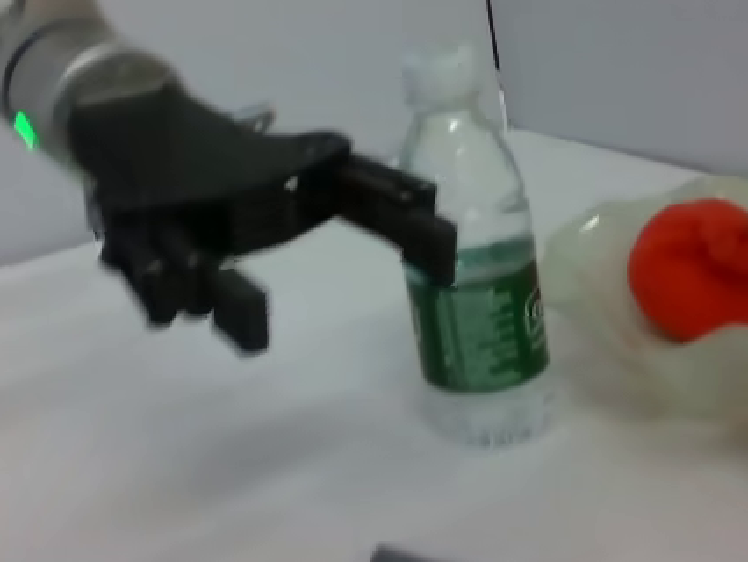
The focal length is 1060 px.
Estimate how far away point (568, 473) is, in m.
0.446
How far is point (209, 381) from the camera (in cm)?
59.2
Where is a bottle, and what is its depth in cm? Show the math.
Position in the image: (480, 329)
Opposite edges: (442, 51), (494, 446)
Span in the image = √((494 - 442)² + (446 - 51)²) = 398 px
Actual span ≈ 17.6 cm
Depth = focal length · actual span / span in the image = 1060 · 17.6 / 398 = 46.9 cm
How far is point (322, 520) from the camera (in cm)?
44.2
